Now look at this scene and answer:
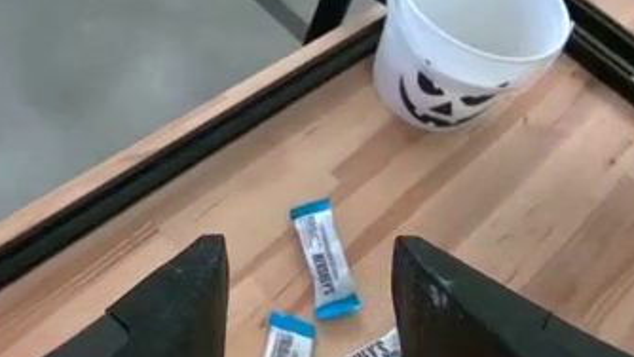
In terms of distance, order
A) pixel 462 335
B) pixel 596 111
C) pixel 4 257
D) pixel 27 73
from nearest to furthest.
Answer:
pixel 462 335 → pixel 4 257 → pixel 596 111 → pixel 27 73

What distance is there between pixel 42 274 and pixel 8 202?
1.043 m

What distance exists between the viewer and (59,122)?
1462 mm

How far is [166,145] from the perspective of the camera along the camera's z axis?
47.3 centimetres

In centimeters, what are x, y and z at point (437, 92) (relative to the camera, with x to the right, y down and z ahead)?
(9.9, -7.2, 52.0)

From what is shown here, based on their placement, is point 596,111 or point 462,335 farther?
point 596,111

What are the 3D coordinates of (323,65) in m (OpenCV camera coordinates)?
(0.005, -0.104, 0.568)

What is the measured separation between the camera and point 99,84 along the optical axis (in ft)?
5.090

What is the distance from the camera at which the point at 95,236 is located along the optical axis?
0.433 metres

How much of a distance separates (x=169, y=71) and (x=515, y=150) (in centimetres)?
122.8

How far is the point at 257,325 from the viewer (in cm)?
43.2

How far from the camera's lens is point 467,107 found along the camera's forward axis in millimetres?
534

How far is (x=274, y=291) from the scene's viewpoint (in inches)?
17.65

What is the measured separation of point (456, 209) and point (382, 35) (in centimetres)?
16.7

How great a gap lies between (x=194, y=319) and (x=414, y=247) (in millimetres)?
40

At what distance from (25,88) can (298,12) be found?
839mm

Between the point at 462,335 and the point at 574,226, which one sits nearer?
the point at 462,335

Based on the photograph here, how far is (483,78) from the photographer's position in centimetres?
49.4

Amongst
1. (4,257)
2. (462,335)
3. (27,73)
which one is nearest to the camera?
(462,335)

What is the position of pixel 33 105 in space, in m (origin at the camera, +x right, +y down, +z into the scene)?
(-0.709, -0.182, 1.467)

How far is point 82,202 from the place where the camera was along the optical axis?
43.0 cm

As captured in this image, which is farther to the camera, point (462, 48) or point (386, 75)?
point (386, 75)

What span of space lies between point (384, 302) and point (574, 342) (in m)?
0.403
